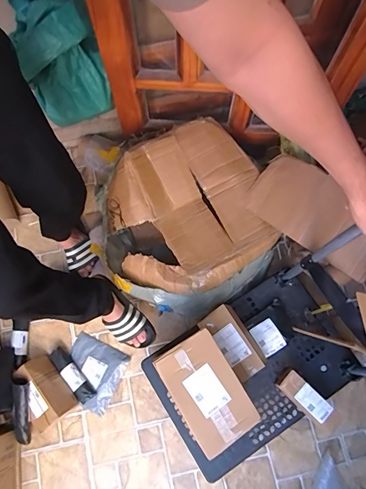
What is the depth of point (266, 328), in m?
1.12
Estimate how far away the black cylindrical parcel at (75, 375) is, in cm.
122.0
